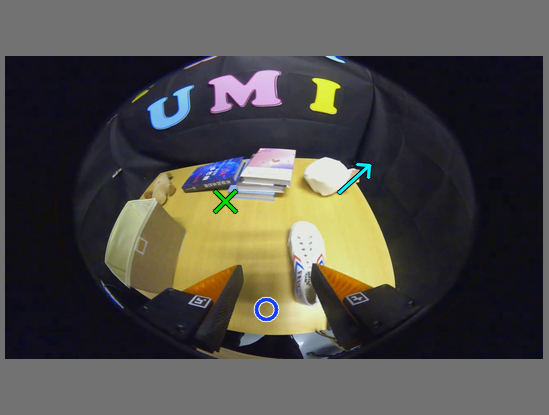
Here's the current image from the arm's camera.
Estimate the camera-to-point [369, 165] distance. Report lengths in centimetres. It's 69.2 cm away.
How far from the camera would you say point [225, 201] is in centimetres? Roughly 47.8 cm from the viewpoint.
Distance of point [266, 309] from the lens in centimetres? Looks like 23.4 cm.
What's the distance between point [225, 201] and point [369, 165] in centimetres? Close to 86.2 cm.
